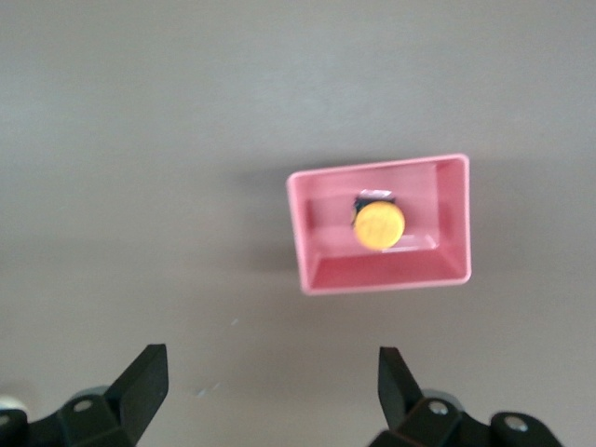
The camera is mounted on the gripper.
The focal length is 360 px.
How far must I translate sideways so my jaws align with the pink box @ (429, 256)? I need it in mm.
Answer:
143 right
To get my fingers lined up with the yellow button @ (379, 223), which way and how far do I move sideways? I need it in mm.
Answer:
76 right
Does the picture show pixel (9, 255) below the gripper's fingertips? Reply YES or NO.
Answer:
NO
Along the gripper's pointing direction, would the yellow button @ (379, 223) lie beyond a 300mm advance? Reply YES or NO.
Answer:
NO
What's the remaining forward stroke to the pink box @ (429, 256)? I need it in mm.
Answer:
199
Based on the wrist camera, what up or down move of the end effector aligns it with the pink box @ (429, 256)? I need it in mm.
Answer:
5 up
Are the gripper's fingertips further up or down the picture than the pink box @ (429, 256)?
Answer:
down
